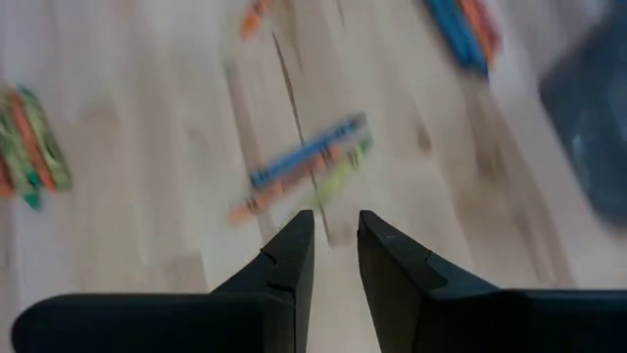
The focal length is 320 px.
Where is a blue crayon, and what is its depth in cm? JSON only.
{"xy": [266, 175], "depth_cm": 22.4}
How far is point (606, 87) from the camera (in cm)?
21.6
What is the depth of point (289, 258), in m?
0.071
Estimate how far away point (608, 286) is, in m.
0.196
